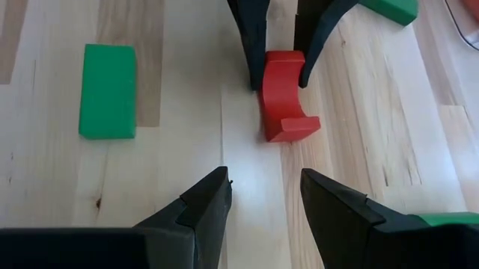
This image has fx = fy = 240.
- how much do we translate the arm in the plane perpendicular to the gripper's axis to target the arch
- 23 millimetres right / 13 millimetres up
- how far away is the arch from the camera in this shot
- 183 millimetres
